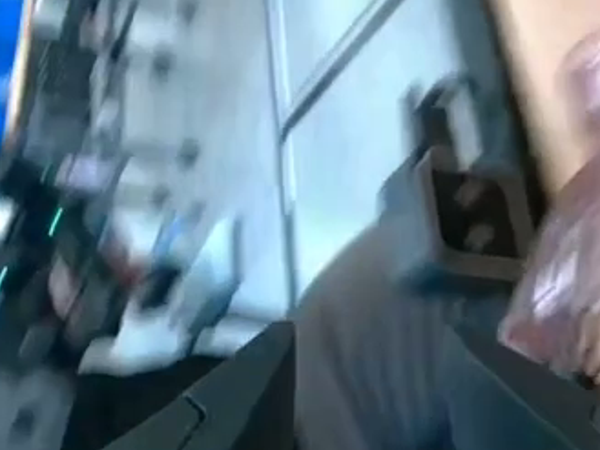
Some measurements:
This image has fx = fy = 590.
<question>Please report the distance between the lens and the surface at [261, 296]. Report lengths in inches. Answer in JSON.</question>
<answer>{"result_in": 94.6}</answer>
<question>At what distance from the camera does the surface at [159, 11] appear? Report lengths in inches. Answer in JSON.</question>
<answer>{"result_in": 152.4}</answer>
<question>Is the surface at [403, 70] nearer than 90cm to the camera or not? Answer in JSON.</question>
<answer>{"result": false}</answer>
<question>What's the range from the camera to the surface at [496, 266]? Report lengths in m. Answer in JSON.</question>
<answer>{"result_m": 0.198}</answer>
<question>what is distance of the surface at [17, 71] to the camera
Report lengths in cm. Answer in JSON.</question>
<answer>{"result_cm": 316.9}</answer>
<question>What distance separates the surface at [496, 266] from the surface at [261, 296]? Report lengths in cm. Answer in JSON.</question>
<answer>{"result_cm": 223.2}</answer>
